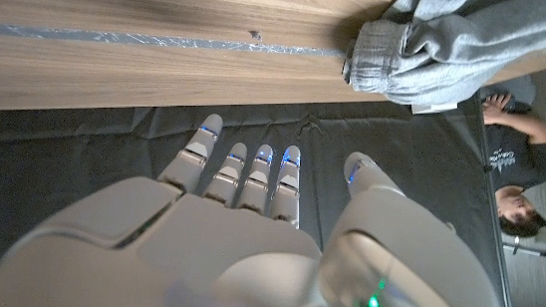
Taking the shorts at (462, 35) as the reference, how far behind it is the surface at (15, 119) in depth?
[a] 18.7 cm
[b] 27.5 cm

[a]

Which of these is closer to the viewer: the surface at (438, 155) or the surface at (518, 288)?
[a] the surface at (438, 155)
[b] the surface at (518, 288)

[a]

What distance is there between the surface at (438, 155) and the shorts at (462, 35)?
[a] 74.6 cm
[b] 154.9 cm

[a]

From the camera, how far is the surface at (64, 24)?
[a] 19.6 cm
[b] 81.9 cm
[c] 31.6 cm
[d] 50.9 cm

[a]

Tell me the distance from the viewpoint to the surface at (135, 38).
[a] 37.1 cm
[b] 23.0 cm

[b]

